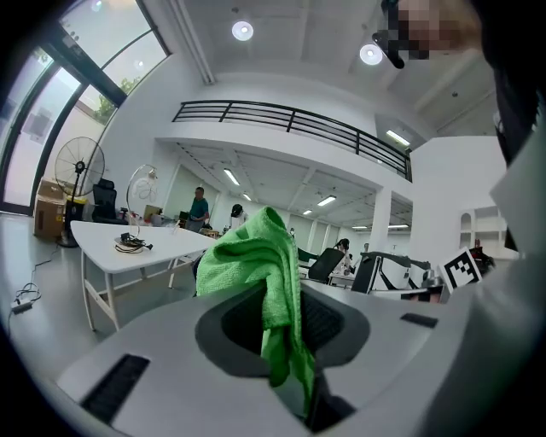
i need the depth for the point at <392, 169>
I need it in m.
around 2.45 meters
What's the distance between the point at <342, 279> and the point at <330, 105>? I need it in m.
around 4.13 meters
From this vantage point, how far off is the point at <281, 136>? I need it in m.
around 2.18 meters
Depth estimate for the point at <330, 105>, please. I need it in m.
around 2.53 meters
Give me the range from the camera to the point at <166, 221>. I need it in m.
around 2.89 meters
